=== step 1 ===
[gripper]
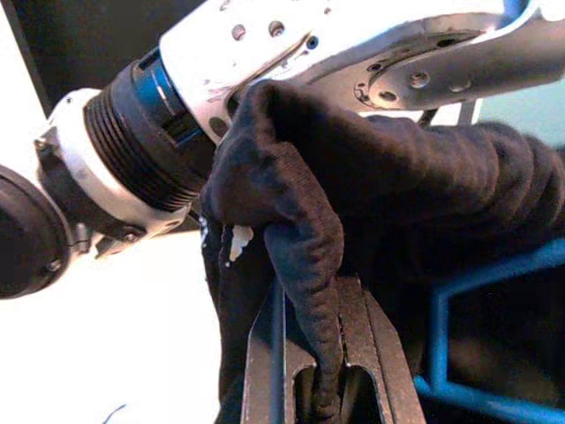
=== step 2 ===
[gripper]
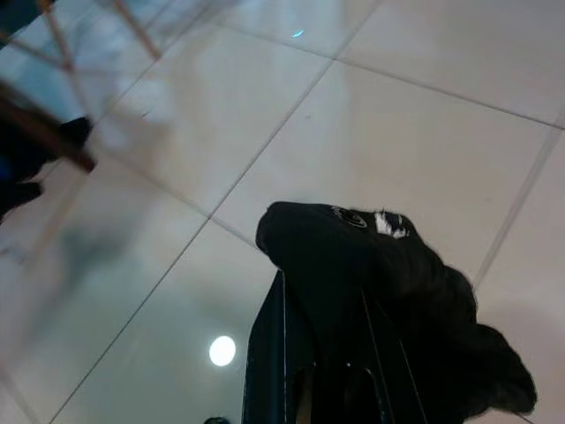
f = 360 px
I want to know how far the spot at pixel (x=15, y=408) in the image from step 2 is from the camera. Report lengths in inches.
32 inches
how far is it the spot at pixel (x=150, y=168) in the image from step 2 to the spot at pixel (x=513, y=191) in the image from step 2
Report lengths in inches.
34 inches
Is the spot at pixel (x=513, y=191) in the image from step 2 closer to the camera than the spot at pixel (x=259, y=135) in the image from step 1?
no
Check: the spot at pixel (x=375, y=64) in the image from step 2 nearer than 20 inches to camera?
no
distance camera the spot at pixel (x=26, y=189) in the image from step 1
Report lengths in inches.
6 inches
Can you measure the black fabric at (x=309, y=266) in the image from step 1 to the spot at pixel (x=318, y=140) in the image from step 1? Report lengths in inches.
1 inch
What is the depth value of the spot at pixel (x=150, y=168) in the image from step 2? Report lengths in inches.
38 inches
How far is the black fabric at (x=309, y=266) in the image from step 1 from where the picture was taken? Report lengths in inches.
3 inches
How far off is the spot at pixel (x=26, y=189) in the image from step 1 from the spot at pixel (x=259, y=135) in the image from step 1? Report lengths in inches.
5 inches
